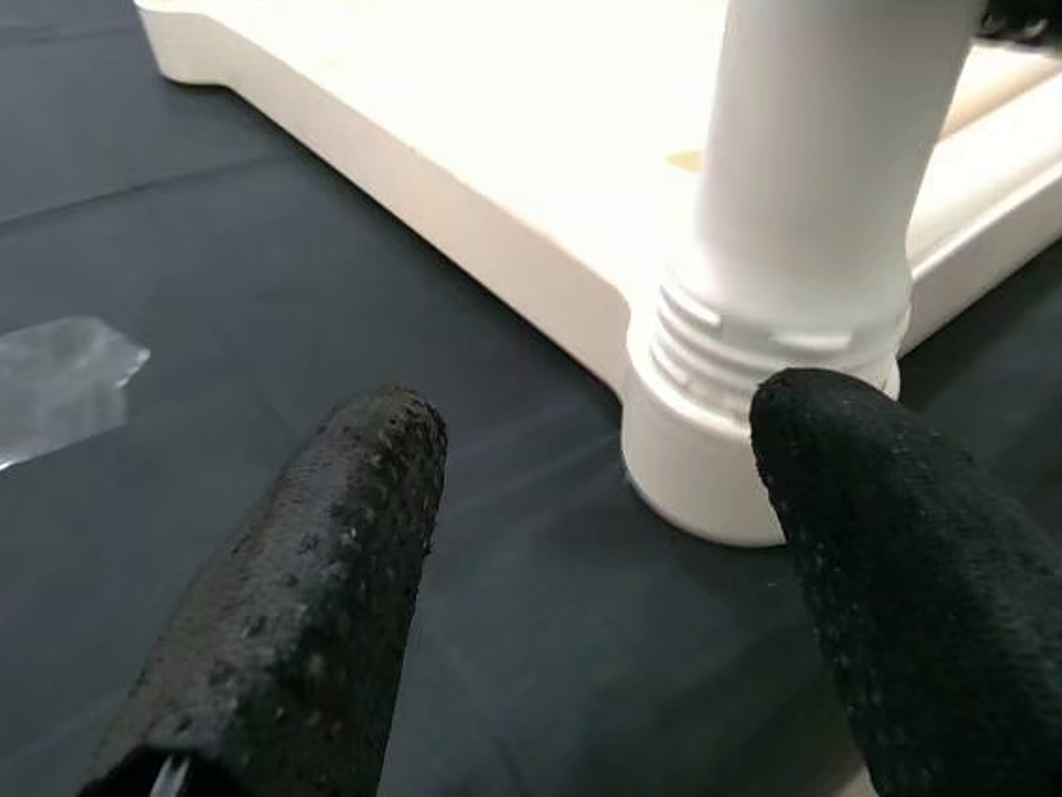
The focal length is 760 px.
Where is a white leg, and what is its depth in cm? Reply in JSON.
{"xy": [840, 63], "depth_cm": 11.4}
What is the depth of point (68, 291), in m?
0.23
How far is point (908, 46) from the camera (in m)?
0.11
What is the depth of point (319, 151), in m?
0.29
